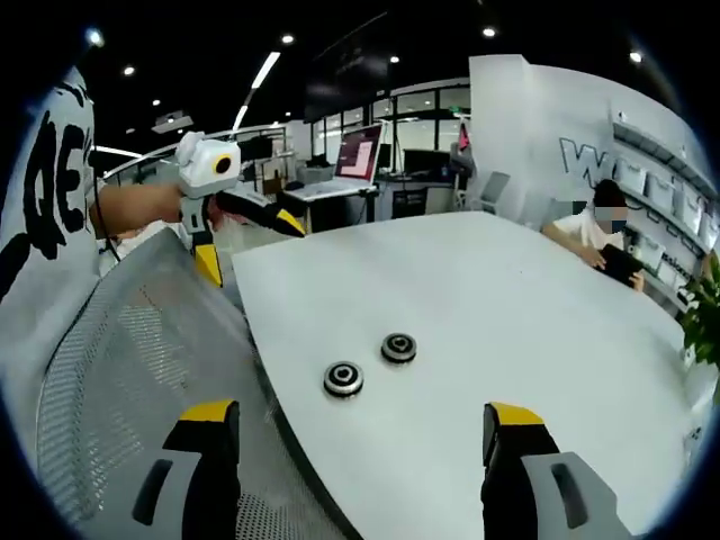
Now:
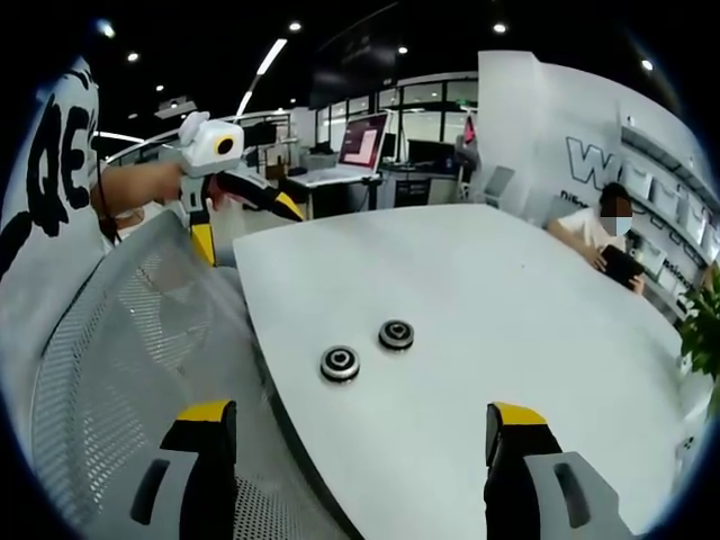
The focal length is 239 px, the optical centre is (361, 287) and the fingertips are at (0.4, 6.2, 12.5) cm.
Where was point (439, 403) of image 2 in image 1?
[441, 413]
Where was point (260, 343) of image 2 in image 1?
[262, 359]
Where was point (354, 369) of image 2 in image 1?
[357, 384]
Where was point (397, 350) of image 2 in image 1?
[400, 363]
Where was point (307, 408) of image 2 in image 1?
[311, 423]
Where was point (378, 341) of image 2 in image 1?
[381, 355]
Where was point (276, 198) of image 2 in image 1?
[276, 216]
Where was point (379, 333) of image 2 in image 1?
[382, 347]
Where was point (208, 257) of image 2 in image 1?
[215, 278]
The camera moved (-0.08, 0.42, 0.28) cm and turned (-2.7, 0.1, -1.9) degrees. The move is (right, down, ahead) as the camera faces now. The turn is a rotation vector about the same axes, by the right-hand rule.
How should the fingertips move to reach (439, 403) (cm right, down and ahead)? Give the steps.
In image 1: (441, 413)
Lens distortion: too large to triangulate
Estimated depth ~ 21.9 cm
Right of the camera ~ 8.1 cm
Down from the camera ~ 12.1 cm
From the fingertips = (right, down, depth) - fingertips = (8.1, 12.1, 21.9) - (0.4, 6.2, 12.5) = (7.7, 5.9, 9.4) cm
Would closing now pinch that exact spot? no
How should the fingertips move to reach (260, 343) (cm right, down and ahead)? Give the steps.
In image 1: (262, 359)
Lens distortion: small
Corrected for the turn = (262, 359) rotated by (2.7, -0.1, 1.9) degrees = (261, 344)
Parallax in x = 261 - 260 = 1 px, too small to triangulate
Estimated depth ~ 27.7 cm
Right of the camera ~ -12.9 cm
Down from the camera ~ 7.1 cm
From the fingertips = (right, down, depth) - fingertips = (-12.9, 7.1, 27.7) - (0.4, 6.2, 12.5) = (-13.3, 0.9, 15.2) cm
Would closing now pinch that exact spot? no
